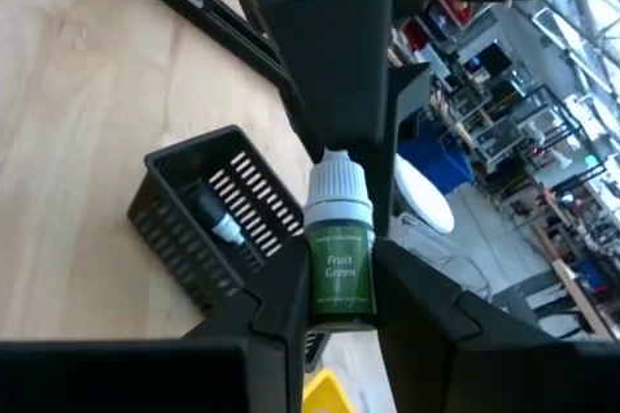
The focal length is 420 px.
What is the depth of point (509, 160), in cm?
468.2
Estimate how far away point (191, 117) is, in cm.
38.4
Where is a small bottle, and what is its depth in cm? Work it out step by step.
Pixel: (339, 205)
Edges: (308, 241), (373, 240)
Size in pixels = sqrt((373 - 308)**2 + (241 - 240)**2) = 65 px
Real size ~ 1.5 cm
Distance from the camera = focal length * real size / size in pixels = 420 * 1.5 / 65 = 9.7 cm
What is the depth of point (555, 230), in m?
4.468
